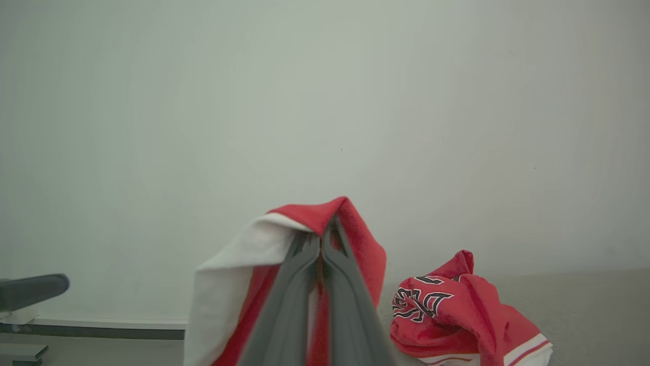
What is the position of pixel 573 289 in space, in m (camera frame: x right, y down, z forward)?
(0.425, 0.146, 0.395)

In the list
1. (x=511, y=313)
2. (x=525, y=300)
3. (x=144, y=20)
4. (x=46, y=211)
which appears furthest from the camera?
(x=46, y=211)

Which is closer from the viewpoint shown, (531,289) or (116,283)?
(531,289)

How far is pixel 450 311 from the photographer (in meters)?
0.270

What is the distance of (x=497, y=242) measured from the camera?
0.726 metres

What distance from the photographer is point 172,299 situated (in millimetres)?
758

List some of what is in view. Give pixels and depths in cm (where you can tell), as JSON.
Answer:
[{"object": "lettered garment", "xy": [457, 305], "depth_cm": 27.4}, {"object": "striped cloth", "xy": [233, 275]}]

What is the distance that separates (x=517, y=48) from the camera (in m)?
0.596

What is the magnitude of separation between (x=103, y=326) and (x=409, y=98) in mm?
1142

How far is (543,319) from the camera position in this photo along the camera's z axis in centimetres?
34.1

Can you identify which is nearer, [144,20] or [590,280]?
[590,280]

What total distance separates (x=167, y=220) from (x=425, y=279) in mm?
684

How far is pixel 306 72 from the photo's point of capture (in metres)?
0.610

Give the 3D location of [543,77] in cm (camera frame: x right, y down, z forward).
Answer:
(57.5, -32.9, 61.2)

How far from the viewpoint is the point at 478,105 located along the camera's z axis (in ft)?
2.070

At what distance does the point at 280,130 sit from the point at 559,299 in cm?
65.6

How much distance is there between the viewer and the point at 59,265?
2.368ft

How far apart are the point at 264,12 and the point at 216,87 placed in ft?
0.687
